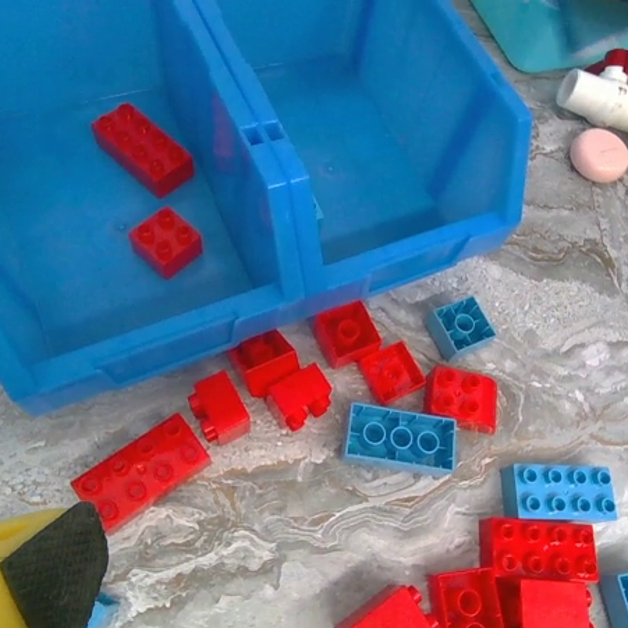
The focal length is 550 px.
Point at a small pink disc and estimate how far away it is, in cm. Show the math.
Location: (599, 153)
Endpoints: (580, 136), (620, 176)
Size in the image = √((620 - 580)² + (176 - 136)²) = 57 px
Real size ≈ 4.7 cm
Depth = focal length × real size / size in the image = 550 × 4.7 / 57 = 45.4 cm
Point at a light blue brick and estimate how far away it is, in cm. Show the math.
Location: (386, 437)
Endpoints: (348, 431), (454, 448)
Size in the image = √((454 - 348)² + (448 - 431)²) = 107 px
Real size ≈ 6.3 cm
Depth = focal length × real size / size in the image = 550 × 6.3 / 107 = 32.4 cm
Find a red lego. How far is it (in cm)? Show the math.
Location: (138, 474)
Endpoints: (124, 447), (158, 497)
Size in the image = √((158 - 124)² + (497 - 447)²) = 60 px
Real size ≈ 3.3 cm
Depth = focal length × real size / size in the image = 550 × 3.3 / 60 = 30.2 cm
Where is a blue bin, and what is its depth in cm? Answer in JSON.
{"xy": [371, 107], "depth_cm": 43.9}
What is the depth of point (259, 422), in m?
0.33
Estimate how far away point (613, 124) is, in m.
0.47
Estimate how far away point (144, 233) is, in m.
0.33
